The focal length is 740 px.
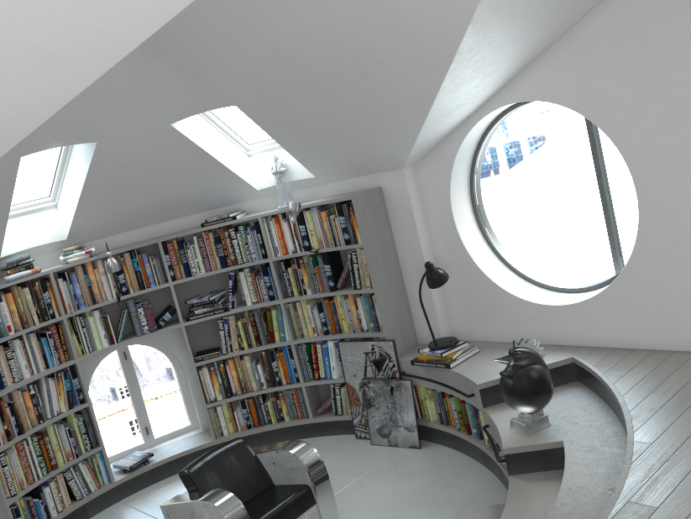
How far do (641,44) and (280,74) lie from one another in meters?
2.17

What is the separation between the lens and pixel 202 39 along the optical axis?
438 cm

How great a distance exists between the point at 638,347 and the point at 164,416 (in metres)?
29.9

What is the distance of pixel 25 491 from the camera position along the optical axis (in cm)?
562

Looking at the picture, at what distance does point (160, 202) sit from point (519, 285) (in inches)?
121

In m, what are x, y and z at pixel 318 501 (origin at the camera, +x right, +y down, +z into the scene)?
(-0.17, 1.54, 4.76)

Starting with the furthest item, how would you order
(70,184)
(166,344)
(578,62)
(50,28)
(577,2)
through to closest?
(166,344) → (70,184) → (578,62) → (577,2) → (50,28)

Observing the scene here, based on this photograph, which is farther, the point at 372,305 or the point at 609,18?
the point at 372,305

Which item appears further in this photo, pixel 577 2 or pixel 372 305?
pixel 372 305

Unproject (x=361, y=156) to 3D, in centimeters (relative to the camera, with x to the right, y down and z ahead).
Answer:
(12, -80, 579)

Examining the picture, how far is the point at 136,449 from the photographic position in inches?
269

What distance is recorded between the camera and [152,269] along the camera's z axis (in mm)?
6404

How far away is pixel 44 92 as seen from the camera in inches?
91.9

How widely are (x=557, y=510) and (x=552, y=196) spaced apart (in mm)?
22031

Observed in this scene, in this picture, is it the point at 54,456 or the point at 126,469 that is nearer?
the point at 54,456

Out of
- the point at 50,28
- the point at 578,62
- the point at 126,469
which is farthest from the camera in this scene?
the point at 126,469

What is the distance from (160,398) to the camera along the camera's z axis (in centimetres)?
3254

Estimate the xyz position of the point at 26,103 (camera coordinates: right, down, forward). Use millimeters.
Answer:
(-1023, -499, 2336)

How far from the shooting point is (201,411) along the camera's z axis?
22.9 ft

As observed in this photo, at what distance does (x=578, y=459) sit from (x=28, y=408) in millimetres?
4109

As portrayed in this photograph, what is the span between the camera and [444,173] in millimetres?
5767

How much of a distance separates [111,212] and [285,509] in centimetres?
302

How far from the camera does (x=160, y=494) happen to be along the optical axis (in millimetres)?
6236
